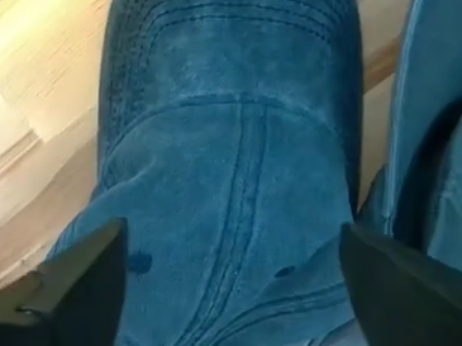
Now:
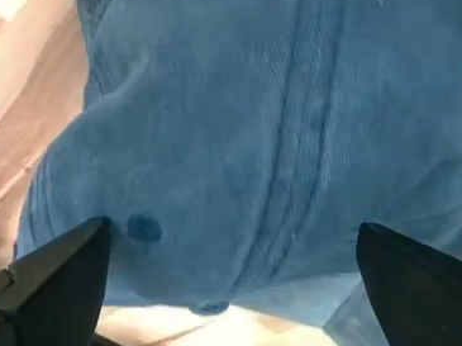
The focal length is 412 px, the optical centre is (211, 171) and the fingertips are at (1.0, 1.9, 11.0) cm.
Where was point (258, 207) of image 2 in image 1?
[215, 247]
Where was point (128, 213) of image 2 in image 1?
[132, 248]
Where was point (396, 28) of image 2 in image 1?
[295, 155]
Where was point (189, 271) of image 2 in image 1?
[170, 291]
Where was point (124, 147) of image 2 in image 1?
[135, 207]
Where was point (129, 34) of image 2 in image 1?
[143, 147]
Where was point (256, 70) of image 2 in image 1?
[217, 166]
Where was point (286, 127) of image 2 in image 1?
[233, 199]
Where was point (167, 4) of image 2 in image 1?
[167, 132]
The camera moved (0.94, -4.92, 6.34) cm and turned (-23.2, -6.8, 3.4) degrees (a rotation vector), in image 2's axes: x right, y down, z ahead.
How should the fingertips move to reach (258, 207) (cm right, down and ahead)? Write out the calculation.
In image 1: (215, 247)
Lens distortion: small
Without the rotation = (215, 247) rotated by (23.2, 6.8, -3.4) degrees = (265, 76)
Parallax in y = 76 - 207 = -131 px
Pixels from centre = 76 - 171 = -95 px
Depth = (focal length * move down - pixels from centre * move ahead) / parallax = (412 * (-4.92) - (-95) * 6.34) / (-131) = (-2027.04 - (-602.3)) / (-131) = -1424.74 / (-131) = 10.9 cm
Right of the camera = (x - centre x) * depth / focal length = (258 - 211) * 10.9 / 412 = 1.2 cm
Down from the camera = (y - centre y) * depth / focal length = (207 - 171) * 10.9 / 412 = 1.0 cm
Offset = (right, down, depth) - fingertips = (1.2, 1.0, 10.9) - (1.0, 1.9, 11.0) = (0.2, -0.9, -0.1) cm
Would the fingertips close on that exact spot? yes
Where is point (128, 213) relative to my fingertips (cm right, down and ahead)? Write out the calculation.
In image 1: (132, 248)
Lens distortion: small
Without the rotation = (132, 248) rotated by (23.2, 6.8, -3.4) degrees = (182, 82)
Parallax in y = 82 - 213 = -131 px
Pixels from centre = 82 - 171 = -89 px
Depth = (focal length * move down - pixels from centre * move ahead) / parallax = (412 * (-4.92) - (-89) * 6.34) / (-131) = (-2027.04 - (-564.26)) / (-131) = -1462.78 / (-131) = 11.2 cm
Right of the camera = (x - centre x) * depth / focal length = (128 - 211) * 11.2 / 412 = -2.3 cm
Down from the camera = (y - centre y) * depth / focal length = (213 - 171) * 11.2 / 412 = 1.1 cm
Offset = (right, down, depth) - fingertips = (-2.3, 1.1, 11.2) - (1.0, 1.9, 11.0) = (-3.3, -0.8, 0.2) cm
Would the fingertips close on that exact spot? maybe
